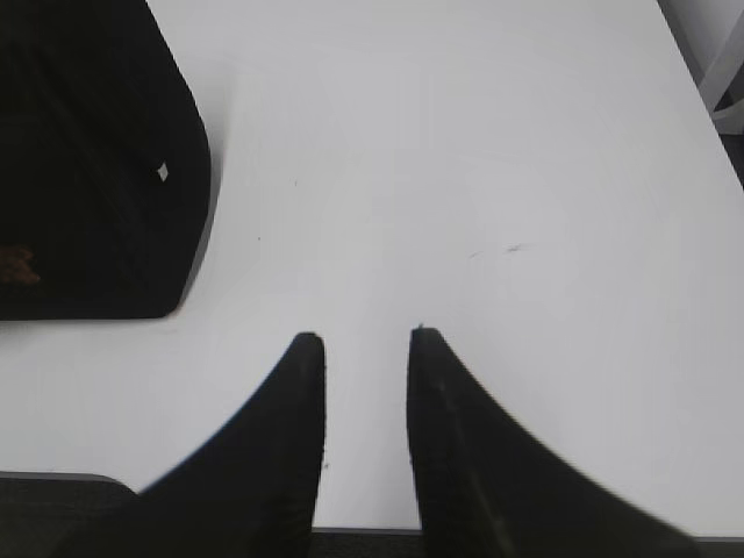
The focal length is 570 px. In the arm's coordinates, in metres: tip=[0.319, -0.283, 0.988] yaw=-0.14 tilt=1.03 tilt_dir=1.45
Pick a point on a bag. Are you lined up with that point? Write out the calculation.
Bag: pixel (99, 163)
Going straight down, the gripper lands at: (378, 536)
Offset right in the picture ≈ -0.136 m
Offset up in the picture ≈ 0.158 m
Picture right, in the arm's axes = (cos(yaw), sin(yaw)) = (cos(-0.14), sin(-0.14)) = (0.990, -0.140)
Picture up, in the arm's axes = (-sin(yaw), cos(yaw)) = (0.140, 0.990)
Move = offset right × picture right + offset up × picture up = -0.136 × (0.990, -0.140) + 0.158 × (0.140, 0.990) = (-0.113, 0.175) m
New position = tip + move = (0.319, -0.283) + (-0.113, 0.175) = (0.206, -0.108) m
Distance to move = √((-0.113)² + 0.175²) = 0.208 m
Lined up (within 0.02 m)? 0.208 ≥ 0.02, so no
